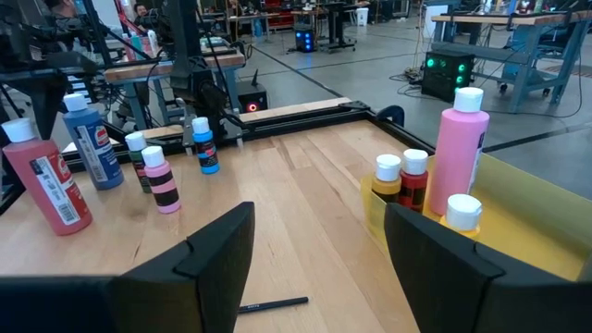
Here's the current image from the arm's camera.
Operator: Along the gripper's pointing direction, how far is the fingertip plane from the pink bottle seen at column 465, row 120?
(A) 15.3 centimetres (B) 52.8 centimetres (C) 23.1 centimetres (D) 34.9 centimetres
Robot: (C) 23.1 centimetres
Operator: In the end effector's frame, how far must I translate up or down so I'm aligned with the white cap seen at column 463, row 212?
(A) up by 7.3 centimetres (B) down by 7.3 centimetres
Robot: (B) down by 7.3 centimetres
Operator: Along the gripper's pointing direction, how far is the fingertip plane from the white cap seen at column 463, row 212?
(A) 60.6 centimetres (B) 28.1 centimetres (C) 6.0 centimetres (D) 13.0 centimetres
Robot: (D) 13.0 centimetres
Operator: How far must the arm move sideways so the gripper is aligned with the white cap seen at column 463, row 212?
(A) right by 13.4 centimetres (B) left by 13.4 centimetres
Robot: (A) right by 13.4 centimetres
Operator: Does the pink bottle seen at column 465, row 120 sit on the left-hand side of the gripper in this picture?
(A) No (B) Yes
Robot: (A) No
